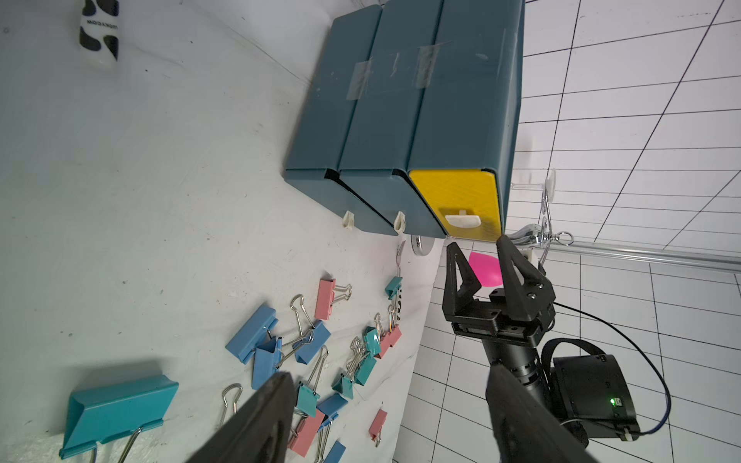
[request] To center the gripper on the teal binder clip at <112, 412>, go left or right?
[reply] Left
[request] Give me the depth of the blue clip at <251, 335>. (in centimetres) A rough figure will do.
[reply] 26 centimeters
[request] Looking at the wrist camera feed, what's the up/down separation between the teal binder clip at <112, 412> and the gripper's pointing line (centimetres)? A rough figure will do.
[reply] 9 centimeters down
[request] L/R offset to the blue clip at <251, 335> from the tips (centimetres)? A rough figure will do.
[reply] 13 centimeters to the left
[request] How far forward is the teal binder clip at <112, 412>, measured from the fingertips along where the gripper points (centimetres)? A rough figure will do.
[reply] 4 centimeters
